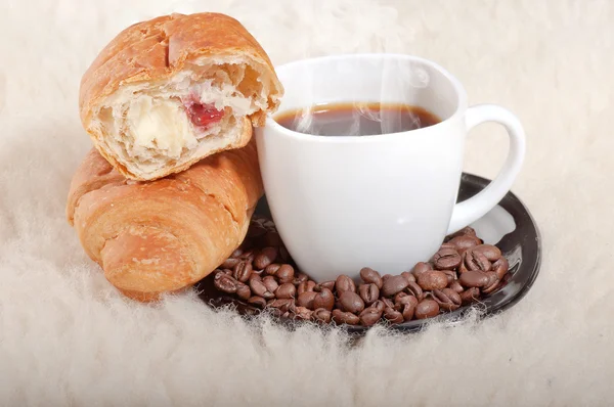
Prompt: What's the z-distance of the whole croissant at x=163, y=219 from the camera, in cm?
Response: 54.1 cm

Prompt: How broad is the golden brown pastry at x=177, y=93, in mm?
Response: 79 mm

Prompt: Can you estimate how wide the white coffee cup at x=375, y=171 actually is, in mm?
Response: 105 mm

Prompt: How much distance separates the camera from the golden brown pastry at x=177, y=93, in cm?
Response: 54.4 cm

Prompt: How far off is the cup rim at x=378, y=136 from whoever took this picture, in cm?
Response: 52.9 cm

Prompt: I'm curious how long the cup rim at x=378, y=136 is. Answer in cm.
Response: 8.2 cm

